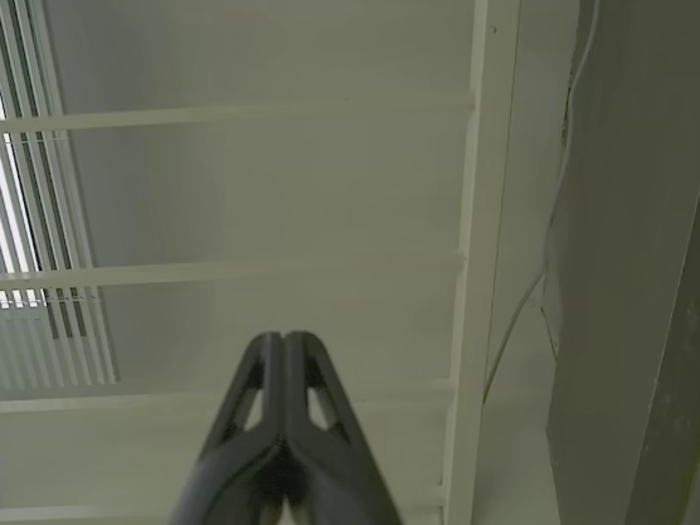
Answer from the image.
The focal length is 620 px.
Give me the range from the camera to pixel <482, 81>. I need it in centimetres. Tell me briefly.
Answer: The estimated depth of pixel <482, 81> from the camera is 71.0 cm.
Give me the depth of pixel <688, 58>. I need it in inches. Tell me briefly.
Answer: The camera is separated from pixel <688, 58> by 25.5 in.
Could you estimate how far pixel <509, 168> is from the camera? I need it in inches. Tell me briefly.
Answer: From the lens, pixel <509, 168> is about 39.2 in away.
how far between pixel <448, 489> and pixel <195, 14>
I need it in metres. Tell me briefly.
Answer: Pixel <448, 489> and pixel <195, 14> are 0.788 m apart.
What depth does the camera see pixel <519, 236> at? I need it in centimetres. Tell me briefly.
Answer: Pixel <519, 236> sits 103.5 cm from the camera.
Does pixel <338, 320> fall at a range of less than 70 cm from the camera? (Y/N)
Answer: N.
